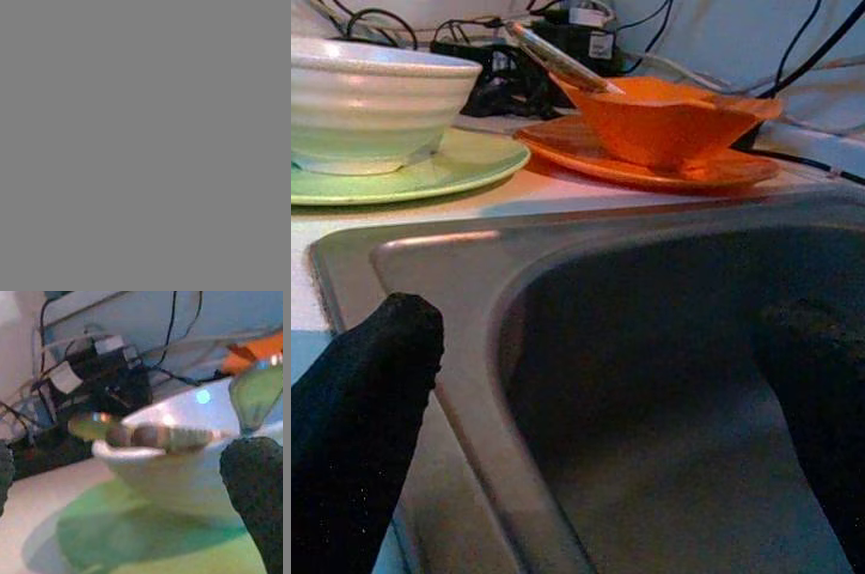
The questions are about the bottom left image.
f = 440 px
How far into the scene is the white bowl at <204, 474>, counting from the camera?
20.0 centimeters
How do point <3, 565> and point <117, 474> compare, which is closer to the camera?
Point <117, 474>
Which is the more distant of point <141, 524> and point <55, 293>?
Point <55, 293>
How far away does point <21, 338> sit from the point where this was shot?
84.3 centimeters
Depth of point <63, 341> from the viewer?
84.4 centimeters
